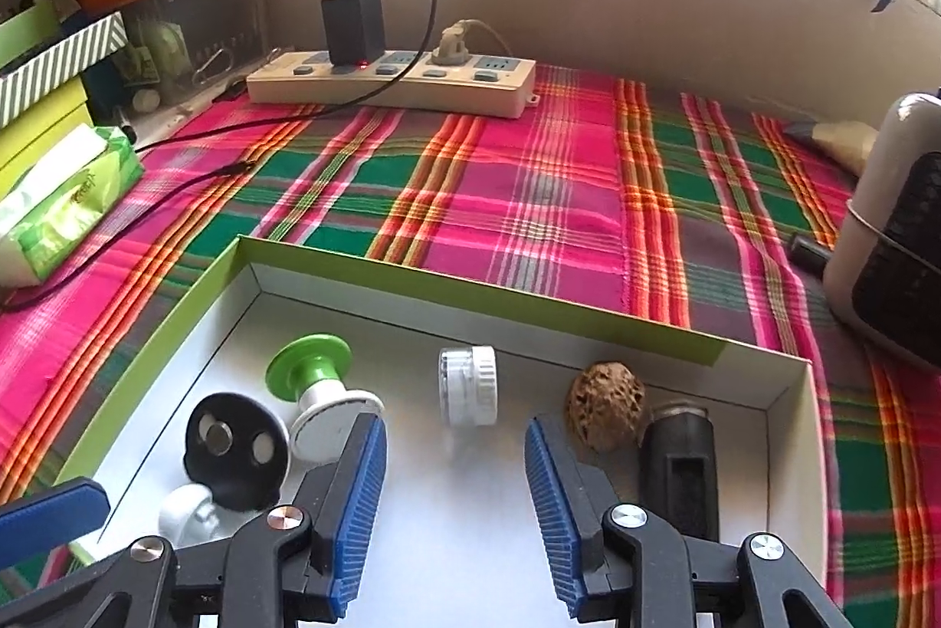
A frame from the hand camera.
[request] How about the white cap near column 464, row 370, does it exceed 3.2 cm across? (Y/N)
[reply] N.
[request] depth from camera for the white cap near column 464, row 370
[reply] 15.2 cm.
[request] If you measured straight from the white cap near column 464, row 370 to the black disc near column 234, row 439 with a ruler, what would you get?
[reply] 7.9 cm.
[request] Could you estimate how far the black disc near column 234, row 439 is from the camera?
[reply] 13.8 cm.
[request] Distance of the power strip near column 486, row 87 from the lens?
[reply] 31.8 cm.
